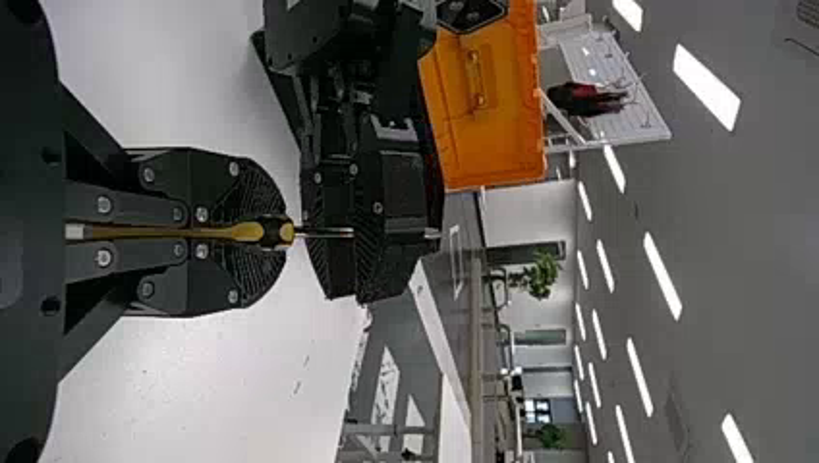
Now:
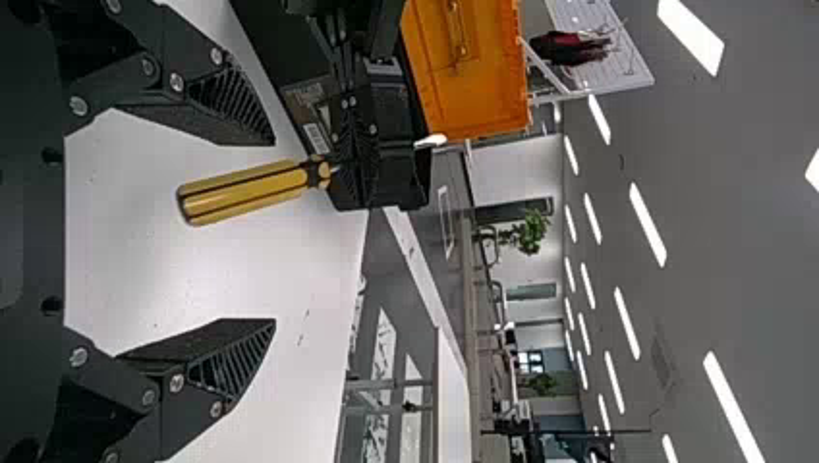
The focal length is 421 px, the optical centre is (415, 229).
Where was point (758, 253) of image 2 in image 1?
[779, 312]
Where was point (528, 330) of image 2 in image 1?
[535, 377]
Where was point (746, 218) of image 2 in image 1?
[765, 275]
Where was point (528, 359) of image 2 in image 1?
[534, 408]
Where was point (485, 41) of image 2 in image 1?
[503, 92]
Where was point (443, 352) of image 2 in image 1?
[446, 401]
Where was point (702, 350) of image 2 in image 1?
[719, 411]
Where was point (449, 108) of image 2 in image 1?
[465, 154]
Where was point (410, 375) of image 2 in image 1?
[411, 421]
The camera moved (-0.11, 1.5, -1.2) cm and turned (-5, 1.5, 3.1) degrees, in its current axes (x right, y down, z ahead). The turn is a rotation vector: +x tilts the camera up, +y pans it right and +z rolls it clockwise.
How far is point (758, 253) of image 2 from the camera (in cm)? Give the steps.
Match in image 1: (779, 312)
Lens distortion: small
Without the rotation = (779, 312) rotated by (5, -1.5, -3.1) degrees = (759, 254)
Shift in x = 759 - 758 = 1 px, too small to triangulate
Depth ≈ 307.0 cm
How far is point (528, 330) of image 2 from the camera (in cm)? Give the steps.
Match in image 1: (535, 377)
Lens distortion: small
Without the rotation = (535, 377) rotated by (5, -1.5, -3.1) degrees = (527, 330)
Shift in x = 527 - 528 = -1 px, too small to triangulate
Depth ≈ 1024.5 cm
